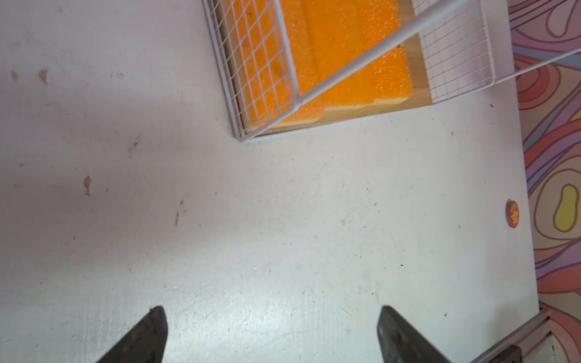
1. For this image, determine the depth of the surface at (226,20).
0.179m
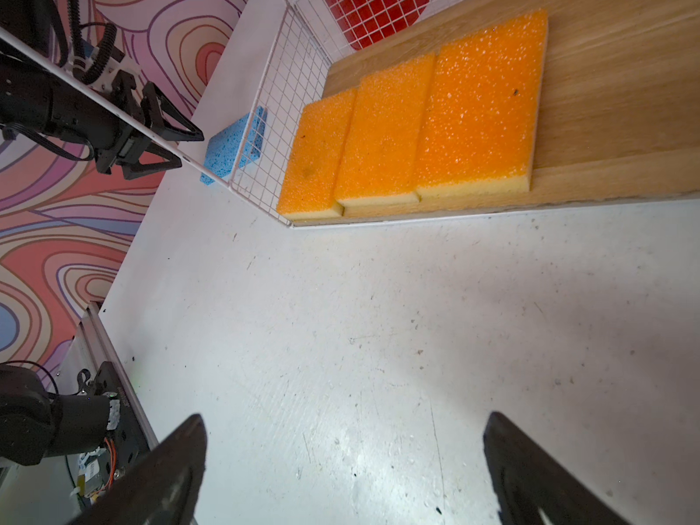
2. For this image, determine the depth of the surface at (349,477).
0.202m
